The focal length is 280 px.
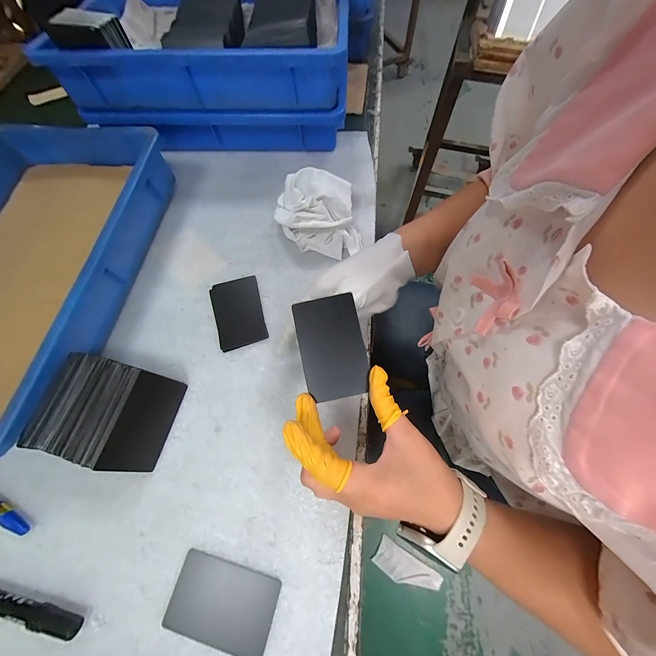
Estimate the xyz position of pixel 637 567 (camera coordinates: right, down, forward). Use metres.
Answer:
(0.141, 0.109, 0.129)

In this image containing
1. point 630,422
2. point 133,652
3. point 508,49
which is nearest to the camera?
point 630,422

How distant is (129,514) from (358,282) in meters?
0.293

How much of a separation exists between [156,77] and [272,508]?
0.487m

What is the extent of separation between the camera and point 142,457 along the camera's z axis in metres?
0.261

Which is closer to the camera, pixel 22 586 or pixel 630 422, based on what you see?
pixel 630 422

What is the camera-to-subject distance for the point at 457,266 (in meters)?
0.227

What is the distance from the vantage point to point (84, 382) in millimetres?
255

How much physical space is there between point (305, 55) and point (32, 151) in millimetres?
374

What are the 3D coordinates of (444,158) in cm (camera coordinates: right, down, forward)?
(55.8, -81.0, 135.4)

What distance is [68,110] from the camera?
49.6cm

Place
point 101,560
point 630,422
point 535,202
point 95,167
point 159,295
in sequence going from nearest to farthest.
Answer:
point 630,422, point 535,202, point 101,560, point 159,295, point 95,167

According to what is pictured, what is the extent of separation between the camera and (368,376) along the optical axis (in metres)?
0.230

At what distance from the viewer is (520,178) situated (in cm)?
20.0

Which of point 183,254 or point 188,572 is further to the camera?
point 183,254

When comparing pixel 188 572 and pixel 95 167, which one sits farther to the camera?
pixel 95 167

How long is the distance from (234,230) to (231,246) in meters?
0.024

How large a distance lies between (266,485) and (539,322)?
10.03 inches

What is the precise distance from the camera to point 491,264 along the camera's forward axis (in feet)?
0.670

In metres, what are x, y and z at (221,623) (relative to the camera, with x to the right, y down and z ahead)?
(-0.085, 0.237, 0.227)

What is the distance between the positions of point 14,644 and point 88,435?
0.560 feet

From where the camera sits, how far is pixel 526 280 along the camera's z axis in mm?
180

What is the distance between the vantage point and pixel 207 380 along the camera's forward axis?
302 millimetres
